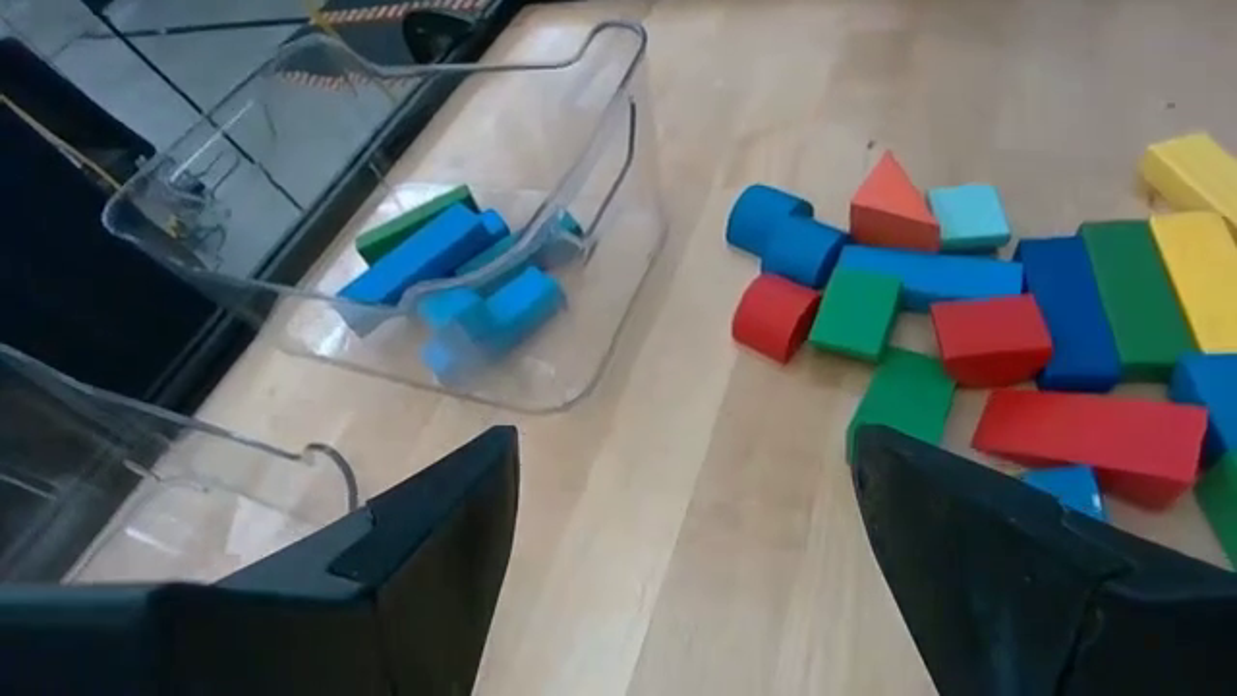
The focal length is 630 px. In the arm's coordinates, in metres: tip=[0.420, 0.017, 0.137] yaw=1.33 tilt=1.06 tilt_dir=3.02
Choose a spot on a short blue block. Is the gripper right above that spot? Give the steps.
Short blue block: at (805, 244)
Spot straight below the gripper: (738, 662)
Offset right in the image ≈ 0.052 m
Offset up in the image ≈ 0.170 m
Image right, in the arm's axes = (cos(yaw), sin(yaw)) = (cos(1.33), sin(1.33)) = (0.238, 0.971)
Image up, in the arm's axes = (-sin(yaw), cos(yaw)) = (-0.971, 0.238)
Move = offset right × image right + offset up × image up = 0.052 × (0.238, 0.971) + 0.170 × (-0.971, 0.238) = (-0.153, 0.091) m
New position = tip + move = (0.420, 0.017) + (-0.153, 0.091) = (0.267, 0.108) m
Distance to move = √((-0.153)² + 0.091²) = 0.178 m
Lined up (within 0.02 m)? 0.178 ≥ 0.02, so no
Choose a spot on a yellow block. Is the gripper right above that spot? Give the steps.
Yellow block: at (1187, 167)
Spot straight below the gripper: (738, 662)
Offset right in the image ≈ 0.217 m
Offset up in the image ≈ 0.179 m
Image right, in the arm's axes = (cos(yaw), sin(yaw)) = (cos(1.33), sin(1.33)) = (0.238, 0.971)
Image up, in the arm's axes = (-sin(yaw), cos(yaw)) = (-0.971, 0.238)
Move = offset right × image right + offset up × image up = 0.217 × (0.238, 0.971) + 0.179 × (-0.971, 0.238) = (-0.122, 0.253) m
New position = tip + move = (0.420, 0.017) + (-0.122, 0.253) = (0.298, 0.270) m
Distance to move = √((-0.122)² + 0.253²) = 0.281 m
Lined up (within 0.02 m)? 0.281 ≥ 0.02, so no
